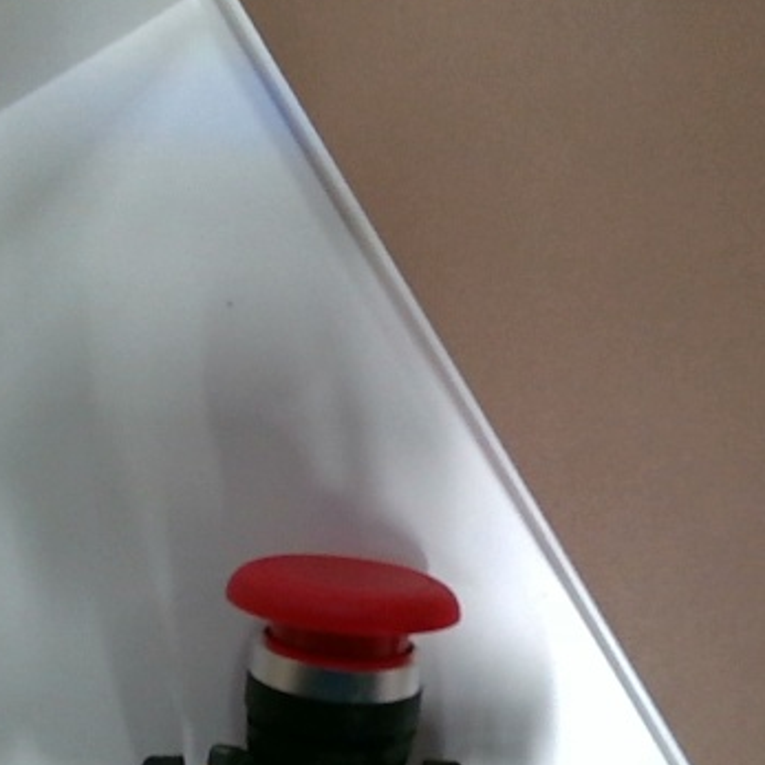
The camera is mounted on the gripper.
[request] Looking at this picture, how long is the red-capped button?
a. 0.021 m
b. 0.012 m
c. 0.037 m
d. 0.066 m
[reply] c. 0.037 m
[request] How far off is the red-capped button from whoever took this picture?
a. 0.046 m
b. 0.141 m
c. 0.081 m
[reply] b. 0.141 m
